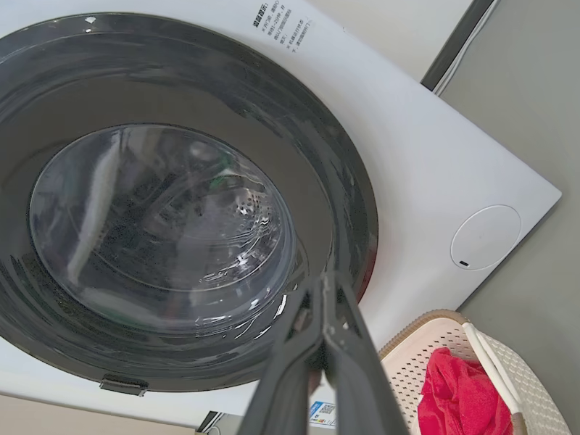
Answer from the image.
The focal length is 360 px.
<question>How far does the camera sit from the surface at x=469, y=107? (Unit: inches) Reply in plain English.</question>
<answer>Somewhere near 30.9 inches.</answer>
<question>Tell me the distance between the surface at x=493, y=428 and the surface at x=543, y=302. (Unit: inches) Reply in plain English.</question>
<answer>Somewhere around 7.6 inches.</answer>
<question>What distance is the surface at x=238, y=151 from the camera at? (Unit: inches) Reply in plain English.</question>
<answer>Estimated at 15.0 inches.</answer>
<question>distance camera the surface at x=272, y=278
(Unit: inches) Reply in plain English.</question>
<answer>Somewhere near 18.2 inches.</answer>
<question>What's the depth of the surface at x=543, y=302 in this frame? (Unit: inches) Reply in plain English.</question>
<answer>Close to 17.7 inches.</answer>
